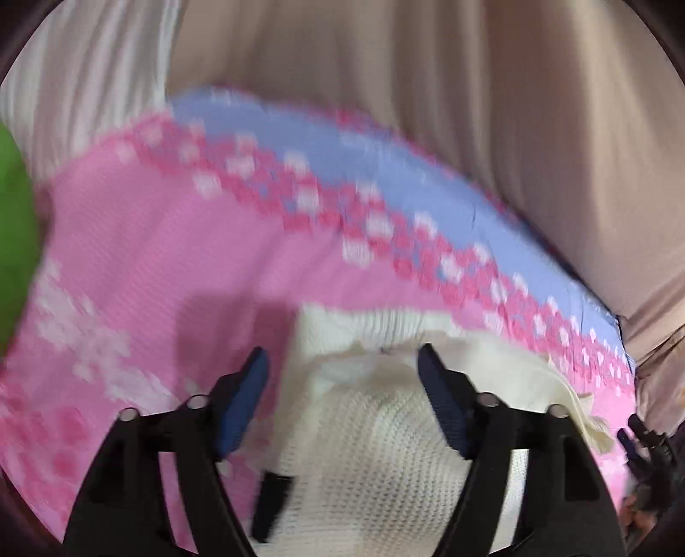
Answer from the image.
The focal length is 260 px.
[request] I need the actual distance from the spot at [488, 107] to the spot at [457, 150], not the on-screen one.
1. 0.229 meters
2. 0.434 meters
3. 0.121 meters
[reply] 3.
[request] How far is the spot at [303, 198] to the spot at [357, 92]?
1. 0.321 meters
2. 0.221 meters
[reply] 1.
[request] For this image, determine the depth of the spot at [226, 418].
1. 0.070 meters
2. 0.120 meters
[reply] 1.
